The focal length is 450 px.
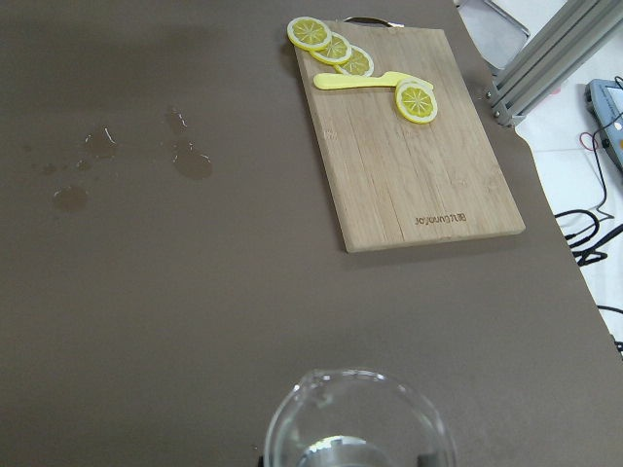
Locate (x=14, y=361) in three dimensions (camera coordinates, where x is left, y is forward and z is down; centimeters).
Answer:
(24.0, 36.1, 10.4)

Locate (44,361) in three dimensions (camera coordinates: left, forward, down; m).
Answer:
(0.220, 0.367, 0.106)

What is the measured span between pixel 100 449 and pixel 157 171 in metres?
0.259

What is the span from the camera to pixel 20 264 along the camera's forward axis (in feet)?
1.287

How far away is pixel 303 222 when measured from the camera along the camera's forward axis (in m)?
0.490

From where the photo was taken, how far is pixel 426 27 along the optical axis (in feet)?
2.257

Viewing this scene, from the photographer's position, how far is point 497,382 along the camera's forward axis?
0.478m

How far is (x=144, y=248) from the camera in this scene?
429 mm

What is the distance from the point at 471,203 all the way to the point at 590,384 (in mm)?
245

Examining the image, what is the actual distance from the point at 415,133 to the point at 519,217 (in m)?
0.167

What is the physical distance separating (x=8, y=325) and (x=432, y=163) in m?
0.470

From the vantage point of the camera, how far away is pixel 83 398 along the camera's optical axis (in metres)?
0.365

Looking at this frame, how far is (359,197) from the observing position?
0.506 metres

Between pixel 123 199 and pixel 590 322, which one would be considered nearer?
pixel 123 199

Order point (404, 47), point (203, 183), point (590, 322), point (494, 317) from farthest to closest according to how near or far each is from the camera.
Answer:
point (404, 47)
point (590, 322)
point (494, 317)
point (203, 183)

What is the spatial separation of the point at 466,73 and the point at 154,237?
503 mm

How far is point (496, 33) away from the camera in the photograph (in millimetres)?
856

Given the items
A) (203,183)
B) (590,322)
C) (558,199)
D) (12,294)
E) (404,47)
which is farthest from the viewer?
(558,199)

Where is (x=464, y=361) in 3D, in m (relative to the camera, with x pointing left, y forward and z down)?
(-0.161, 0.477, 0.137)

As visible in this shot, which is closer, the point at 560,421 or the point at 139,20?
the point at 560,421

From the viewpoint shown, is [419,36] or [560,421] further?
[419,36]

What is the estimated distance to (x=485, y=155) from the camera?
1.932 ft

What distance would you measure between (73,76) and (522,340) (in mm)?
573
